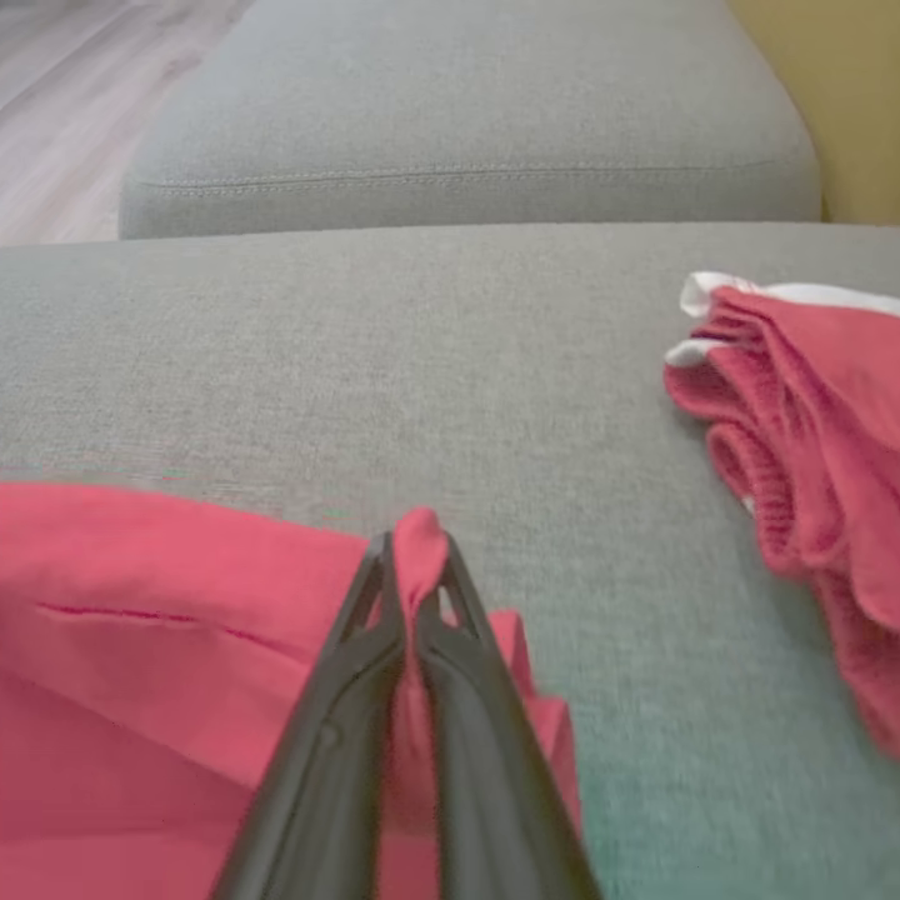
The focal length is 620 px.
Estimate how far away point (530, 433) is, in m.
0.206
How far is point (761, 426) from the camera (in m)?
0.163
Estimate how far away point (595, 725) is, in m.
0.149
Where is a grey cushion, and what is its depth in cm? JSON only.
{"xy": [371, 110], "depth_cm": 45.6}
